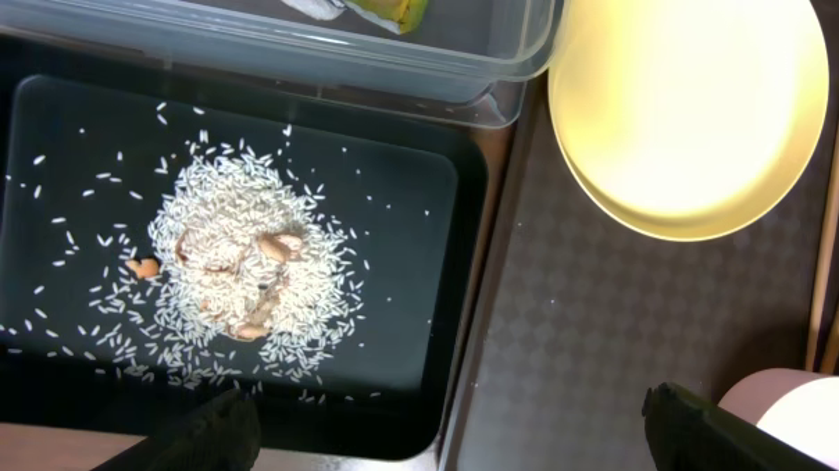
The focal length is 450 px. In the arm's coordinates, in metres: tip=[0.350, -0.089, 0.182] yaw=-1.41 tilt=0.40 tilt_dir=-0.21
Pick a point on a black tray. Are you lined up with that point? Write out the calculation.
Black tray: at (70, 91)
Going straight down, the gripper lands at: (399, 280)
Gap right in the image ~ -0.180 m
Gap up in the image ~ 0.107 m
Image right, in the arm's axes = (cos(yaw), sin(yaw)) = (cos(-1.41), sin(-1.41)) = (0.160, -0.987)
Image up, in the arm's axes = (-sin(yaw), cos(yaw)) = (0.987, 0.160)
Move = gap right * image right + gap up * image up = -0.180 * (0.160, -0.987) + 0.107 * (0.987, 0.160) = (0.077, 0.195) m
Target = tip + move = (0.350, -0.089) + (0.077, 0.195) = (0.427, 0.106) m
Distance to move = sqrt(0.077**2 + 0.195**2) = 0.210 m
Lined up (within 0.02 m)? 0.210 >= 0.02, so no
